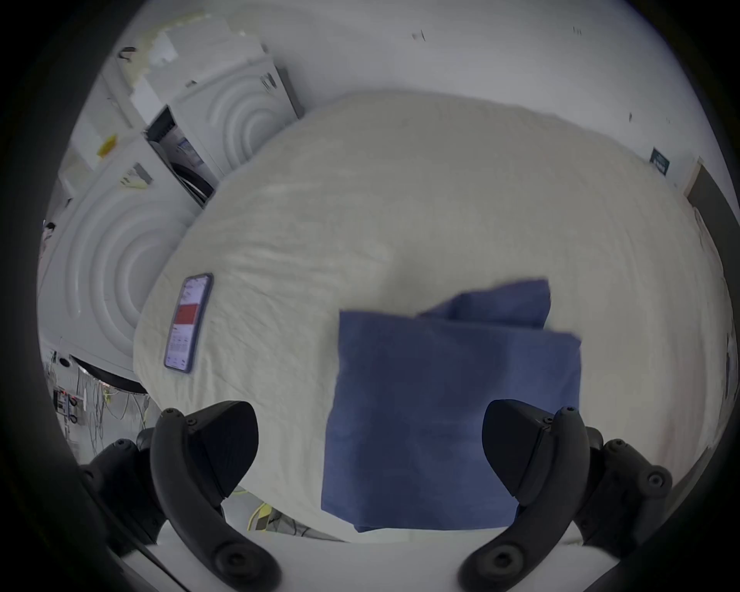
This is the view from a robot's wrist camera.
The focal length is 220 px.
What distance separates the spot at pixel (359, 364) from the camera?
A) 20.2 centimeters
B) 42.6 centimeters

A

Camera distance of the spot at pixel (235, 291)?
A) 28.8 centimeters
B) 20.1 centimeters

A

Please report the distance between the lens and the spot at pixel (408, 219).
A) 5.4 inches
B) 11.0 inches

B

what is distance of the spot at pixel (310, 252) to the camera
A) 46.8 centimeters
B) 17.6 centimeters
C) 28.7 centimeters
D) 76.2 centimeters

C

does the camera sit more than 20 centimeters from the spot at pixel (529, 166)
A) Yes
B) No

A

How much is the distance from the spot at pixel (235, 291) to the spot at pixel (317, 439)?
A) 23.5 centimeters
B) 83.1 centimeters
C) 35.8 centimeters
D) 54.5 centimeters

A

